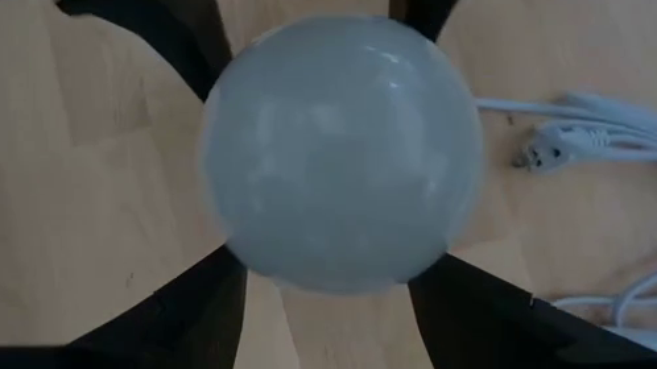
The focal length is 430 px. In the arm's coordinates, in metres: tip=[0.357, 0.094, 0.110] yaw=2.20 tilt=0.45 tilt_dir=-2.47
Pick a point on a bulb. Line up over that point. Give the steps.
Bulb: pixel (343, 152)
Spot straight below the gripper: (327, 253)
Error right in the picture: about 0.001 m
Error up in the picture: about 0.019 m
Picture right, in the arm's axes = (cos(yaw), sin(yaw)) = (cos(2.20), sin(2.20)) = (-0.589, 0.808)
Picture up, in the arm's axes = (-sin(yaw), cos(yaw)) = (-0.808, -0.589)
Move = error right * picture right + error up * picture up = 0.001 * (-0.589, 0.808) + 0.019 * (-0.808, -0.589) = (-0.016, -0.010) m
New position = tip + move = (0.357, 0.094) + (-0.016, -0.010) = (0.341, 0.084) m
Distance to move = sqrt((-0.016)^2 + (-0.010)^2) = 0.019 m
Lined up to begin with (within 0.02 m)? 0.019 < 0.02, so yes
